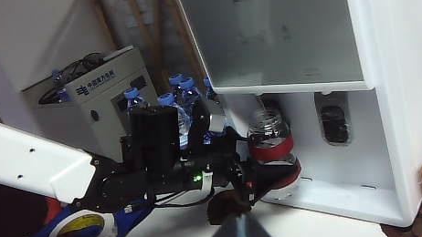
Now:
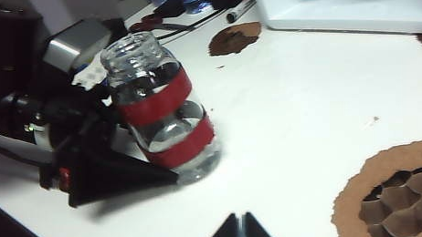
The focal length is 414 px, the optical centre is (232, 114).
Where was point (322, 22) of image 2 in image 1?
[307, 204]
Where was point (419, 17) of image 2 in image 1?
[384, 212]
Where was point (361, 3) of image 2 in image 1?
[335, 189]
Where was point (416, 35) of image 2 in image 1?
[380, 224]
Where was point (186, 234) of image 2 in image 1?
out of view
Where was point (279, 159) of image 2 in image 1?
out of view
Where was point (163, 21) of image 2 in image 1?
hidden
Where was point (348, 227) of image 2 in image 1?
out of view
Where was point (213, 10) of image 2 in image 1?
hidden
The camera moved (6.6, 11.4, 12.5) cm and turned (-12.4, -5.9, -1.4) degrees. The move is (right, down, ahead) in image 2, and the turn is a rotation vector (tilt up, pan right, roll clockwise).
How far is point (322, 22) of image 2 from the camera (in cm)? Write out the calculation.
In image 1: (307, 204)
Lens distortion: small
Without the rotation = (307, 204) rotated by (12.4, 5.9, 1.4) degrees = (349, 116)
Disparity in y = 116 − 22 = 94 px
Pixels from centre = 116 − 114 = 2 px
Depth = (focal length × move down − pixels from centre × move ahead) ÷ disparity = (414 × 11.4 − 2 × 12.5) ÷ 94 = (4719.6 − 25) ÷ 94 = 4694.6 ÷ 94 = 49.9 cm
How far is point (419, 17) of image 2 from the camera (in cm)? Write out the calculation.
In image 1: (384, 212)
Lens distortion: small
Without the rotation = (384, 212) rotated by (12.4, 5.9, 1.4) degrees = (428, 127)
Disparity in y = 127 − 17 = 110 px
Pixels from centre = 127 − 114 = 13 px
Depth = (focal length × move down − pixels from centre × move ahead) ÷ disparity = (414 × 11.4 − 13 × 12.5) ÷ 110 = (4719.6 − 162.5) ÷ 110 = 4557.1 ÷ 110 = 41.4 cm
